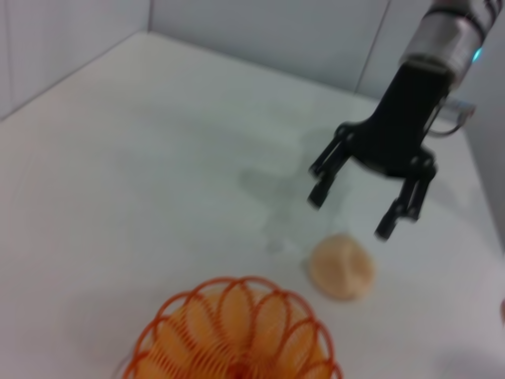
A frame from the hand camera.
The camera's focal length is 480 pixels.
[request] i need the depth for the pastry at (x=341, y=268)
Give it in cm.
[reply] 44.3 cm
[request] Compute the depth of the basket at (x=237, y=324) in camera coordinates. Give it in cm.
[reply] 38.0 cm
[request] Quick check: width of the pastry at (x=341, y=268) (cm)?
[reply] 6.3 cm
